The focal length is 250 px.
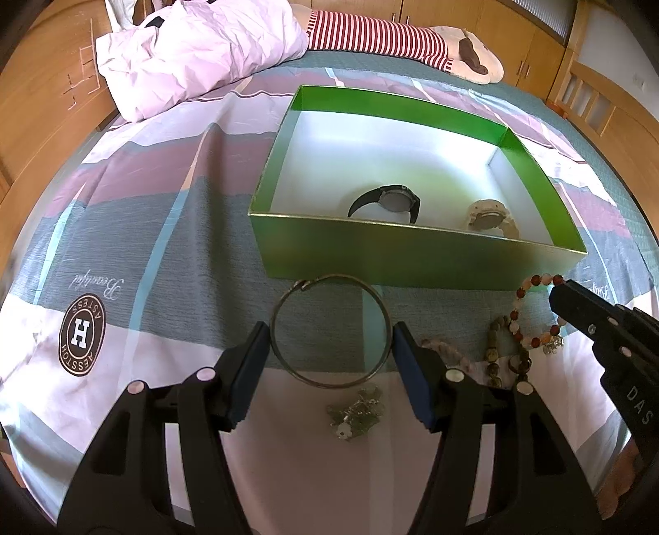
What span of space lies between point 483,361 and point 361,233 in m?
0.14

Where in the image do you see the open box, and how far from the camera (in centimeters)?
(412, 255), 15.2 centimeters

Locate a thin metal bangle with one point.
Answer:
[330, 329]

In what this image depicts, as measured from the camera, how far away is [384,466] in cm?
12.0

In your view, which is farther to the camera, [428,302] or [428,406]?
[428,302]

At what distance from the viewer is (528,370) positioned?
0.15m

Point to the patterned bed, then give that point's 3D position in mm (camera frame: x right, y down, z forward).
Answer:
[136,231], at (-198, -32, 204)

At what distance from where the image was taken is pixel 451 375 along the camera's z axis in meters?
0.07

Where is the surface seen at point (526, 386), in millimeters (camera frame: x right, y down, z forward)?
(68, 43, 59)

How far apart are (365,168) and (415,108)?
0.10m

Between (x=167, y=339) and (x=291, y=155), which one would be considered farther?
(x=291, y=155)

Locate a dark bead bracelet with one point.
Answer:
(494, 354)

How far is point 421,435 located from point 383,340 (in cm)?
7.5

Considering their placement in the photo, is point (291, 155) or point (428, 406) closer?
point (428, 406)

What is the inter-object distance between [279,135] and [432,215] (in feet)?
0.53

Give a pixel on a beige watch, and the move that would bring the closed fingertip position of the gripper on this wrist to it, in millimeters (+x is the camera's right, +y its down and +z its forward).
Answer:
[490, 216], offset (151, -77, 70)

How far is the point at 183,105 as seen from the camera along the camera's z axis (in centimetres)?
35.3

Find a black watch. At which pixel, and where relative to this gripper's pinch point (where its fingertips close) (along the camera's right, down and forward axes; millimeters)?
[391,202], offset (57, -89, 89)

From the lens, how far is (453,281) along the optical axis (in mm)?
180

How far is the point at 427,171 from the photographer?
10.70 inches

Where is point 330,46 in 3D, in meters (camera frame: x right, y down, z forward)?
(0.005, -0.730, 0.627)

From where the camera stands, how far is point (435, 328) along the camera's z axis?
0.17 meters

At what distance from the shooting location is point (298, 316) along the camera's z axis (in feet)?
0.57
